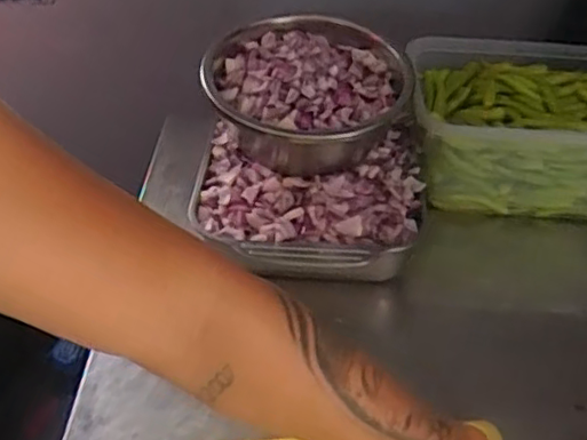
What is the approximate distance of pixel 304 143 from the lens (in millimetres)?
743

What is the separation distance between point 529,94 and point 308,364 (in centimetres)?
63.1

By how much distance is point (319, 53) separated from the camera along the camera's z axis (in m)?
0.842

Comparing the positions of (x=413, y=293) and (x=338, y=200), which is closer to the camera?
(x=338, y=200)

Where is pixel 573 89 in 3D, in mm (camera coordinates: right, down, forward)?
(393, -183, 943)

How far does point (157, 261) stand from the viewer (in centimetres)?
35.9

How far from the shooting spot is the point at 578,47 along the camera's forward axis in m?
0.953

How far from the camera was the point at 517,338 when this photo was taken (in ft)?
3.124

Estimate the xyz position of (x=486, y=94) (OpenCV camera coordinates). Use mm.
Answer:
(264, -172, 921)

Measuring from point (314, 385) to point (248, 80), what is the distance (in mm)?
476

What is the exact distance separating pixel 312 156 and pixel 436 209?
0.759 ft

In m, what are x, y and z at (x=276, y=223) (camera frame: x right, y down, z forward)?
(-0.019, 0.003, 0.749)

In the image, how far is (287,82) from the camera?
0.802m

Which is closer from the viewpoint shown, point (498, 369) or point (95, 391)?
point (95, 391)

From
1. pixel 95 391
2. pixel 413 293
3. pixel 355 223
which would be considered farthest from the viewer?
pixel 413 293

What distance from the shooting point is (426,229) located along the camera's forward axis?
935mm

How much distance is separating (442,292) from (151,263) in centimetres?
67.8

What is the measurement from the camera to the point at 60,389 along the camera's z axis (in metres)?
1.060

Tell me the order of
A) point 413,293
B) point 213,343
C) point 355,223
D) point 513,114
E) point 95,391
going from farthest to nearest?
point 413,293 → point 513,114 → point 355,223 → point 95,391 → point 213,343

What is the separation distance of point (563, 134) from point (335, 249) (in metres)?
0.311

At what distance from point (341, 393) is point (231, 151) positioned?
47.7cm

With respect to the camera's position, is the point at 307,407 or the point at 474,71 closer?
the point at 307,407

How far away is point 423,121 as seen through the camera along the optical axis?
826mm
